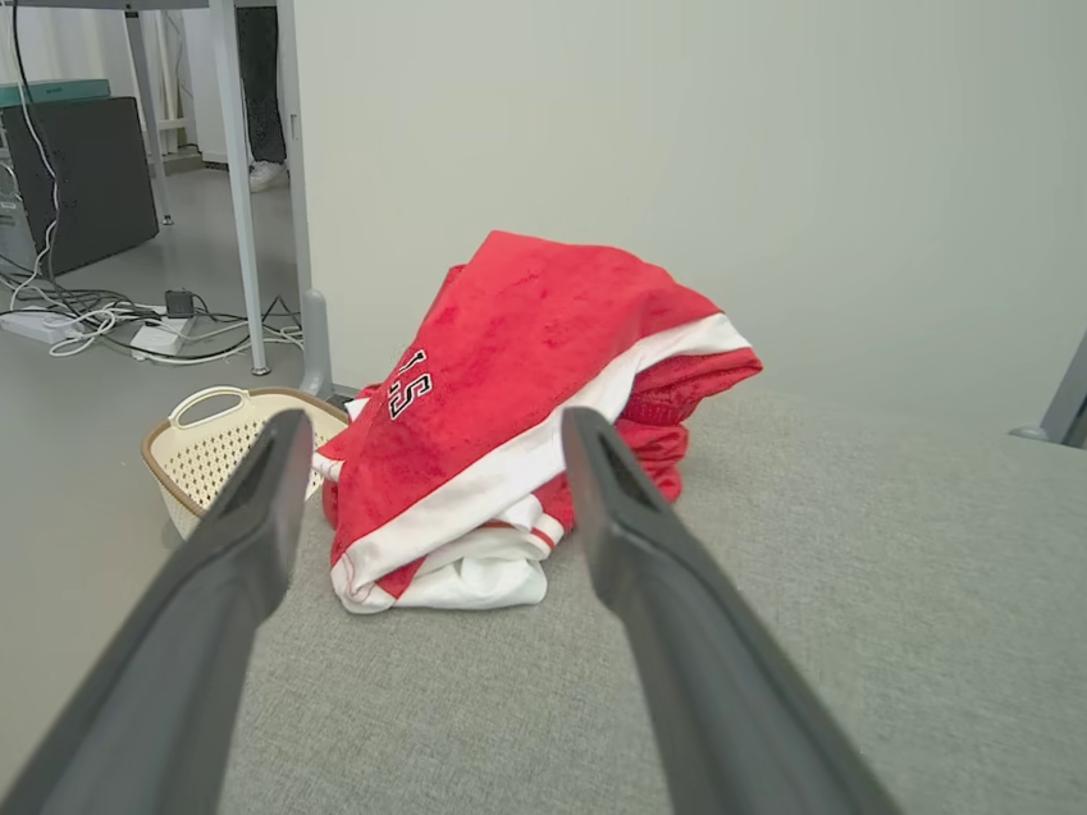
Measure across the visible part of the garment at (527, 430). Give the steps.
Real size ≈ 21.0 cm
Edge pixels: (395, 605), (653, 266)
Size in the image = √((653 - 395)² + (605 - 266)²) = 426 px
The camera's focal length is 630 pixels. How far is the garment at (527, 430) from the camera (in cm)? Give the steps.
Depth = focal length × real size / size in the image = 630 × 21.0 / 426 = 31.1 cm
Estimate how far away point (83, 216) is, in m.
1.912
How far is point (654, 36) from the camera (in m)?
0.695
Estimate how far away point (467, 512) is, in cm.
27.2
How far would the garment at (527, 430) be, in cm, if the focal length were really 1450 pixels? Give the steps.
Depth = focal length × real size / size in the image = 1450 × 21.0 / 426 = 71.5 cm
